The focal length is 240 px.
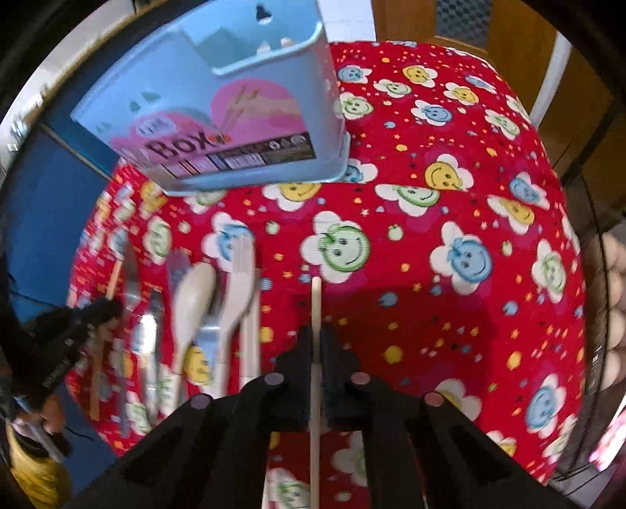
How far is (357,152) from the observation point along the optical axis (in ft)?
0.559

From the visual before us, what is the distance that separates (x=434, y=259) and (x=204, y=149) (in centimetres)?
15.8

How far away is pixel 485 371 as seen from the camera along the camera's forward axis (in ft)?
0.318

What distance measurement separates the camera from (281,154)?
0.456 feet

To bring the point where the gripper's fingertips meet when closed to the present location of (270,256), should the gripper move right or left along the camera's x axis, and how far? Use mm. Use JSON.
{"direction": "left", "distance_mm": 29}

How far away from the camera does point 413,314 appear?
11.8 cm

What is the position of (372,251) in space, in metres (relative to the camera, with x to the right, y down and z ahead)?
(0.032, -0.011, 0.130)

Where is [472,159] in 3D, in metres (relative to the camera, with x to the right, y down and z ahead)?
(0.122, -0.086, 0.140)

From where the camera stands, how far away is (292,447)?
0.113 metres

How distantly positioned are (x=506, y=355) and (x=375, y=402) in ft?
0.301

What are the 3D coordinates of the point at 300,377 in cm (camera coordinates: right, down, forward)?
(-0.5, 3.9, 8.3)

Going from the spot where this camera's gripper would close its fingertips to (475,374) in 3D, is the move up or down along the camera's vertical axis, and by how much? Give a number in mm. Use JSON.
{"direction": "down", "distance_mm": 19}

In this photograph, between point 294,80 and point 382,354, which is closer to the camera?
point 294,80

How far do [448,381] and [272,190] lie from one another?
0.161 metres

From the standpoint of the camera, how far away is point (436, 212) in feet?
0.409

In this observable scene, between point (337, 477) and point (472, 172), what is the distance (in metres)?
0.223

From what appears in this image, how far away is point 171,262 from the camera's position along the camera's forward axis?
16.5cm

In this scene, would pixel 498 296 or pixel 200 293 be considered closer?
pixel 498 296

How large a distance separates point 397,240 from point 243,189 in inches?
4.51

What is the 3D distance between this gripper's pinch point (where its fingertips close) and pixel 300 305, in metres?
0.021

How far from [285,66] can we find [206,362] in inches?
6.92

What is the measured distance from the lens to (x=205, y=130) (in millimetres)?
115

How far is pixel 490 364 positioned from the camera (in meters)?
0.097

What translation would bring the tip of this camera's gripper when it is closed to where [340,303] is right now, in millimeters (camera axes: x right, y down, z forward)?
(13, -19, 1)

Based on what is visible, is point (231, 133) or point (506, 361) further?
point (231, 133)
